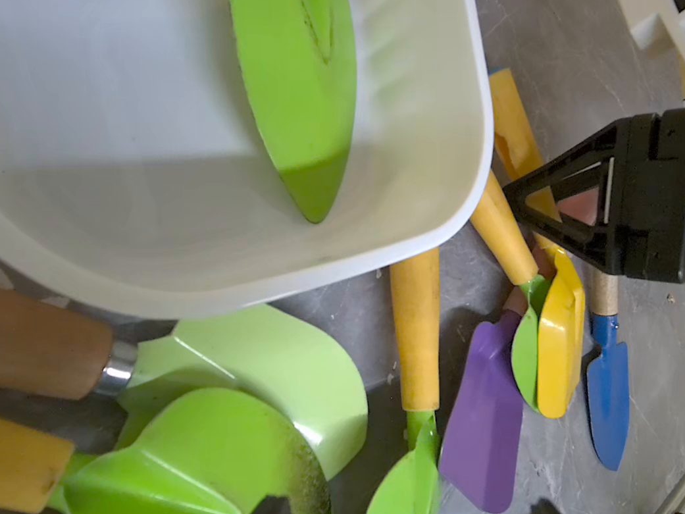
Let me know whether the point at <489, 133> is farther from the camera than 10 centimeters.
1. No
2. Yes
2.
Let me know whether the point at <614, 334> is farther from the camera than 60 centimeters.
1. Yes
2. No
2.
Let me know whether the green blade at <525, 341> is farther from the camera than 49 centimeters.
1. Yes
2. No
2.
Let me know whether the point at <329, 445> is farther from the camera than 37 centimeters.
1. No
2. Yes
1.
